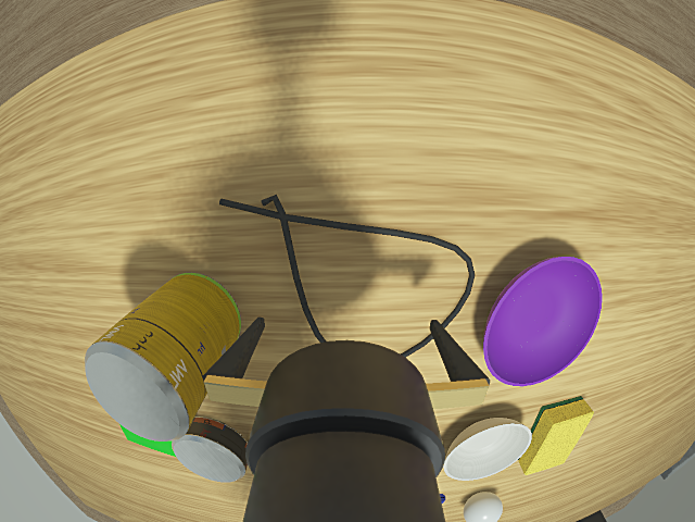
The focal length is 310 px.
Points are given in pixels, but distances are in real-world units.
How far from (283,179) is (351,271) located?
0.260 ft

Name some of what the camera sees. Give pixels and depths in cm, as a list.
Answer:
- ball (483,508): 28.8 cm
- sponge (555,434): 24.6 cm
- can (163,356): 13.5 cm
- bowl (542,321): 23.1 cm

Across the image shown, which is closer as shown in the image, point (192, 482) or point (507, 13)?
point (507, 13)

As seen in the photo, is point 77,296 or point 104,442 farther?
point 104,442

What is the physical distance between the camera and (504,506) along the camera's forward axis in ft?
1.162

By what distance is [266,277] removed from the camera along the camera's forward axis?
22.3cm

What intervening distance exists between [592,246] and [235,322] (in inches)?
11.96

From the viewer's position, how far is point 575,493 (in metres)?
0.370

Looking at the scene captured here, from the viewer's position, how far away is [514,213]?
206 mm

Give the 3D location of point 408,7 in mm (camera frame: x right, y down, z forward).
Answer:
(42, -174, 160)

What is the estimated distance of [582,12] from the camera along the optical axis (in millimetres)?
724

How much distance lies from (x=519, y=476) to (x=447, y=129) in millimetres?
457

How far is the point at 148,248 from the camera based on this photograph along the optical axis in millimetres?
216

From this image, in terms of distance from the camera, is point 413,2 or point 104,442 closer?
point 413,2

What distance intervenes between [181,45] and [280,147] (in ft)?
0.382

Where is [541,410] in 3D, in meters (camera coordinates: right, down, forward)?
(0.214, 0.165, 0.269)

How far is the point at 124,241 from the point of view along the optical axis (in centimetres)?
21.5

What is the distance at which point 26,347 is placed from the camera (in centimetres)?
26.5
